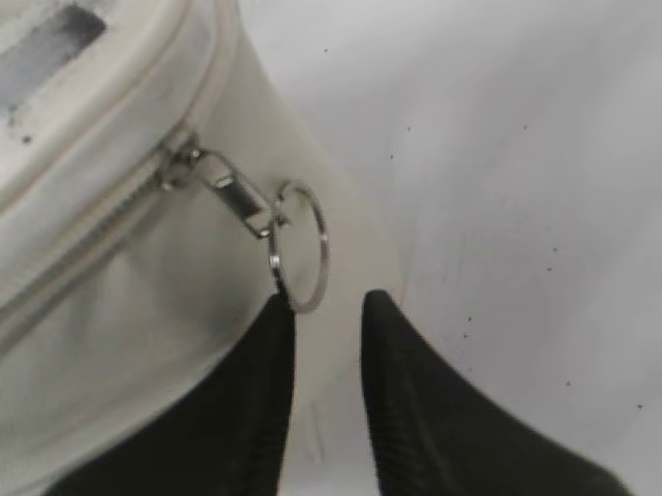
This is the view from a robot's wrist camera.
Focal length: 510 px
Estimate how far from the lens point (x=230, y=453) is. A rough figure will do.
6 cm
does point (x=462, y=392) exceed 5 cm in distance from the camera
yes
Can you tell how far point (x=372, y=351) is from the camera? A rough figure will do.
10 cm
Compute the depth of point (x=432, y=66) in camera coordinates. A rough figure will do.
24 cm
